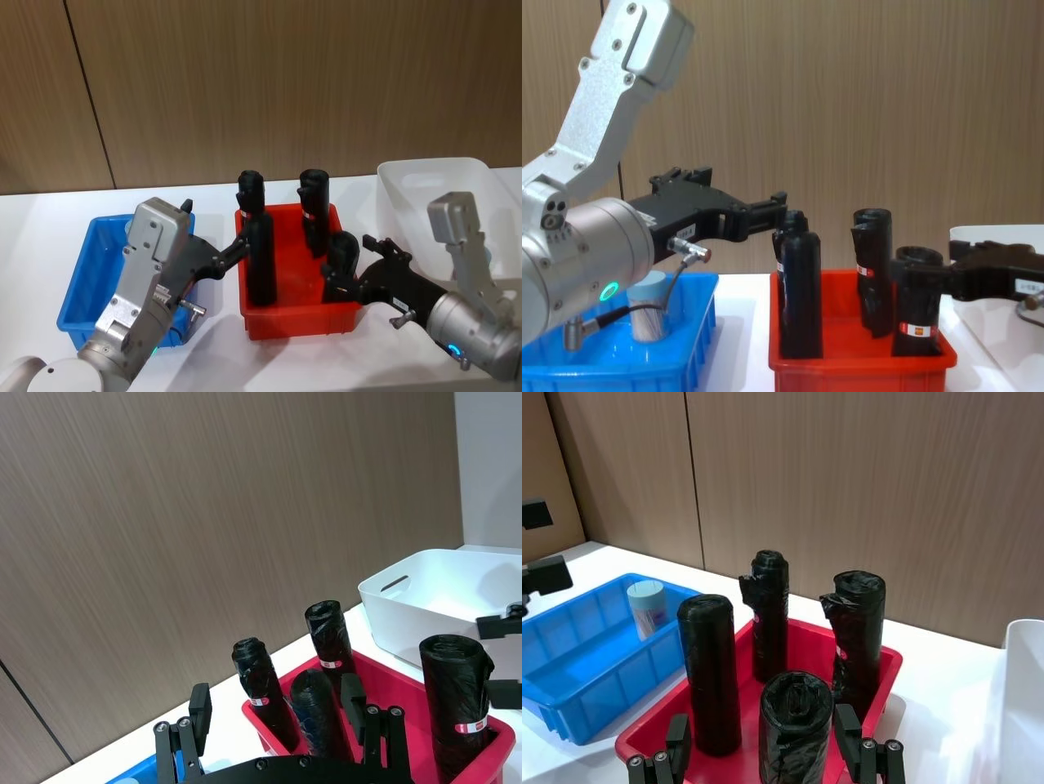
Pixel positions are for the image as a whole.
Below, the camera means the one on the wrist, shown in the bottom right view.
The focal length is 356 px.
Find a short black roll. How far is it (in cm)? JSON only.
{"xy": [796, 730], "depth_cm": 17.7}
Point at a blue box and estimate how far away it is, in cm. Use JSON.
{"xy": [549, 663], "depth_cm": 47.7}
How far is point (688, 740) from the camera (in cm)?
15.1
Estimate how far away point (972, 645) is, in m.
0.50
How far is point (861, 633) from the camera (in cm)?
32.1
